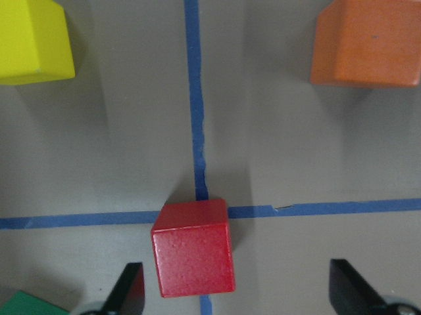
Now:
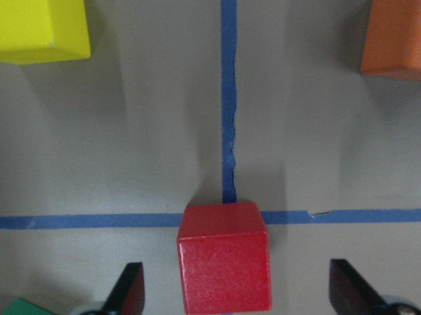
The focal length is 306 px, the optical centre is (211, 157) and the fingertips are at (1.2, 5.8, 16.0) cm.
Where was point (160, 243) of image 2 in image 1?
[142, 238]
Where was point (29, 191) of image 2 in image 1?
[26, 195]
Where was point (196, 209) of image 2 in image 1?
[171, 206]
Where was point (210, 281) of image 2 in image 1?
[181, 267]
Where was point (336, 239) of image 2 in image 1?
[299, 230]
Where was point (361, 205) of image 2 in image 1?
[319, 199]
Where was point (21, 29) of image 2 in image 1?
[12, 59]
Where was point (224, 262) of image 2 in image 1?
[192, 251]
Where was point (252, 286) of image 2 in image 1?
[217, 271]
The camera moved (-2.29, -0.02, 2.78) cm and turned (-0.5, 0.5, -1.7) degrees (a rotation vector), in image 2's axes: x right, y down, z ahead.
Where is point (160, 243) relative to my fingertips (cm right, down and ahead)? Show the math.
Same point in image 1: (142, 238)
Lens distortion: small
With the camera's turn undone = (142, 238) rotated by (0.5, -0.5, 1.7) degrees = (137, 233)
Shift in x = 137 − 160 = -23 px
Pixels from centre = 137 − 211 = -74 px
Depth = (focal length × move right − pixels from centre × move ahead) ÷ shift = (306 × (-2.29) − (-74) × 2.78) ÷ (-23) = (-700.74 − (-205.72)) ÷ (-23) = -495.02 ÷ (-23) = 21.5 cm
Right of the camera = (x − centre x) × depth ÷ focal length = (160 − 211) × 21.5 ÷ 306 = -3.6 cm
Down from the camera = (y − centre y) × depth ÷ focal length = (243 − 157) × 21.5 ÷ 306 = 6.0 cm
Offset = (right, down, depth) − fingertips = (-3.6, 6.0, 21.5) − (1.2, 5.8, 16.0) = (-4.8, 0.2, 5.5) cm
Between the fingers? no
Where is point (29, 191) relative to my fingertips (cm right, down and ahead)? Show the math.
Same point in image 1: (26, 195)
Lens distortion: small
With the camera's turn undone = (26, 195) rotated by (0.5, -0.5, 1.7) degrees = (22, 187)
Shift in x = 22 − 29 = -7 px, too small to triangulate
Estimated depth ≈ 21.0 cm
Right of the camera = (x − centre x) × depth ÷ focal length = (29 − 211) × 21.0 ÷ 306 = -12.5 cm
Down from the camera = (y − centre y) × depth ÷ focal length = (191 − 157) × 21.0 ÷ 306 = 2.3 cm
Offset = (right, down, depth) − fingertips = (-12.5, 2.3, 21.0) − (1.2, 5.8, 16.0) = (-13.7, -3.5, 5.0) cm
Between the fingers? no
